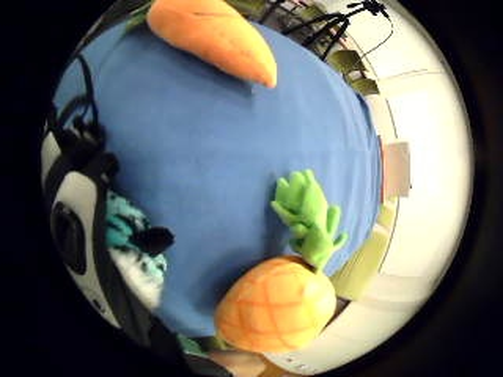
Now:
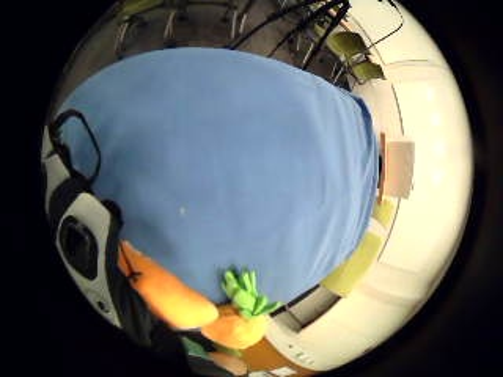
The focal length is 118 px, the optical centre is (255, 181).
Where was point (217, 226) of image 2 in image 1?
[285, 111]
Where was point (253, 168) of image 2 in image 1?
[305, 89]
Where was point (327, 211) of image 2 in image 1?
[352, 156]
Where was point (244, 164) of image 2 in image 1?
[300, 83]
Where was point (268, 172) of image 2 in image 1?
[313, 96]
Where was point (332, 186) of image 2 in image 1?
[351, 136]
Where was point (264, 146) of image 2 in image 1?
[309, 82]
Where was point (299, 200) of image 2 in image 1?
[334, 129]
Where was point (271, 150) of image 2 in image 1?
[313, 86]
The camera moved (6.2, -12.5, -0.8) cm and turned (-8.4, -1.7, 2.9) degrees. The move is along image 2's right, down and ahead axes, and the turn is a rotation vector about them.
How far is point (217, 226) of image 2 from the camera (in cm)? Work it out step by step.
Match in image 1: (285, 111)
Lens distortion: too large to triangulate
Depth: about 9.9 cm
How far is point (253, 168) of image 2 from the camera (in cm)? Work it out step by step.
Match in image 1: (305, 89)
Lens distortion: too large to triangulate
Depth: about 10.5 cm
